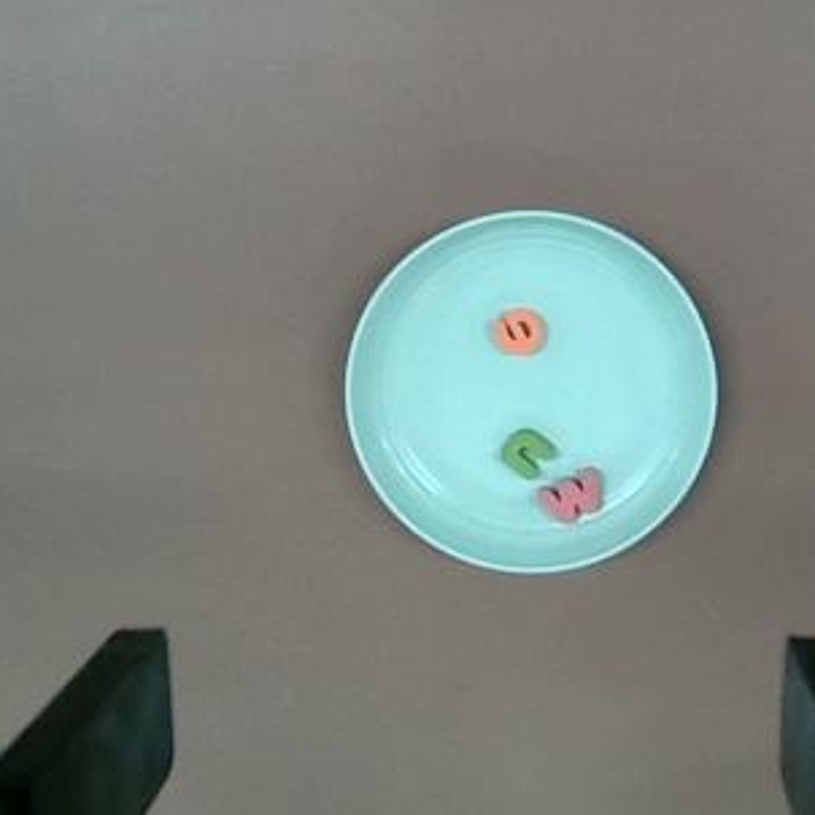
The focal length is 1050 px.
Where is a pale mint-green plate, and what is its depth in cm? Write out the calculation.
Position in the image: (616, 389)
Edges: (346, 391), (716, 391)
Apparent span = 716 - 346 = 370 px
Real span ≈ 19.8 cm
Distance = focal length * real span / apparent span = 1050 * 19.8 / 370 = 56.2 cm
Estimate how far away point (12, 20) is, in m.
0.57
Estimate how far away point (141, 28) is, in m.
0.56
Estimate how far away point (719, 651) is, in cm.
60.0
